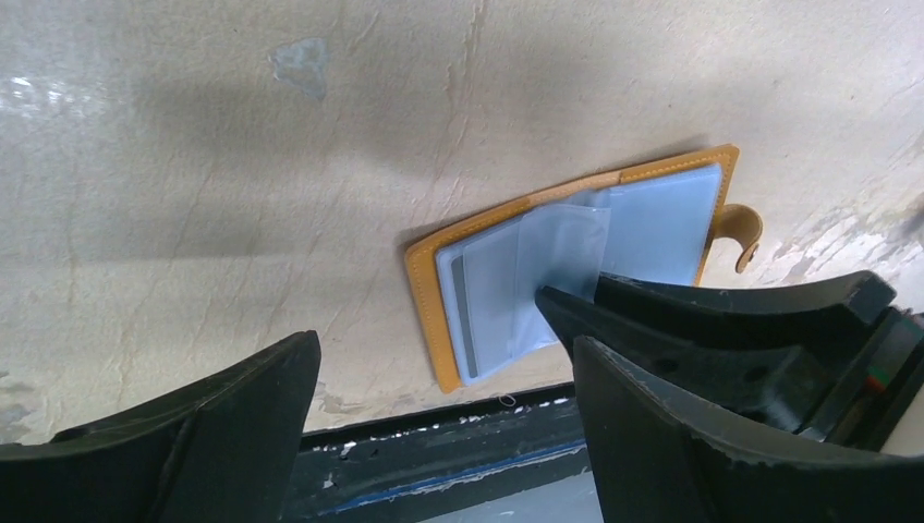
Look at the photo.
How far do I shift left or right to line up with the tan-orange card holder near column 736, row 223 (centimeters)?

15.5 cm right to line up with the tan-orange card holder near column 736, row 223.

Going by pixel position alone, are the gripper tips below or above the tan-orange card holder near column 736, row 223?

The gripper tips appear below the tan-orange card holder near column 736, row 223 in the frame.

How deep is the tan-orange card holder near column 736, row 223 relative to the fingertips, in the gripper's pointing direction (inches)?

4.2 in ahead.

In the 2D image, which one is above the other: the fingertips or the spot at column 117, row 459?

The fingertips appear above the spot at column 117, row 459 in the 2D image.

